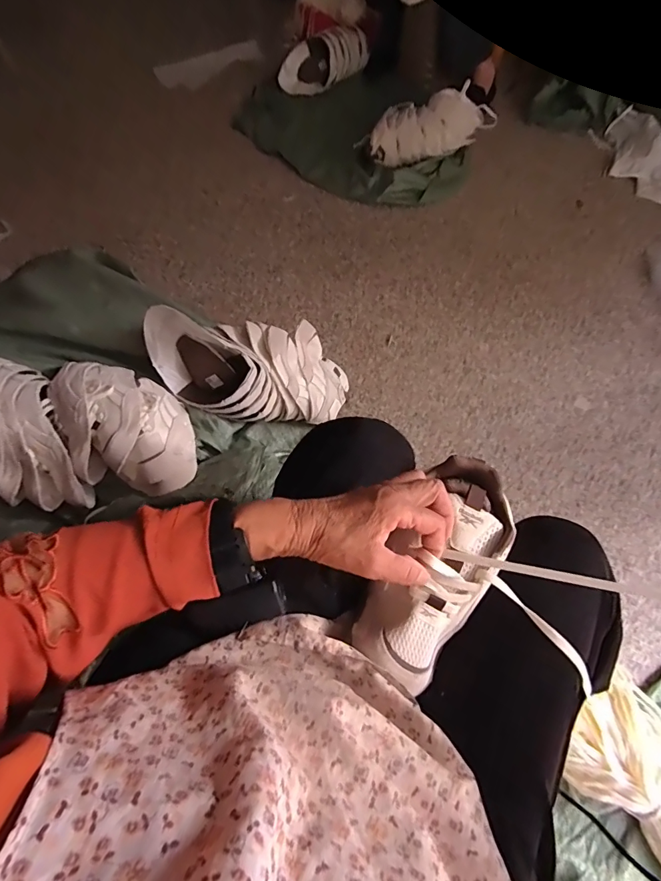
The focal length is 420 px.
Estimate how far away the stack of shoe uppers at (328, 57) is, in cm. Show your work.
Edge pixels: (277, 82), (367, 42)
Actual span ≈ 34.4 cm
Span in the image = √((367 − 277)² + (82 − 42)²) = 98 px
Distance = focal length × actual span / span in the image = 420 × 34.4 / 98 = 147.4 cm
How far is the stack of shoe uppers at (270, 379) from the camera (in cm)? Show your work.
Edge pixels: (149, 357), (348, 379)
Actual span ≈ 37.4 cm
Span in the image = √((348 − 149)² + (379 − 357)²) = 200 px
Distance = focal length × actual span / span in the image = 420 × 37.4 / 200 = 78.5 cm
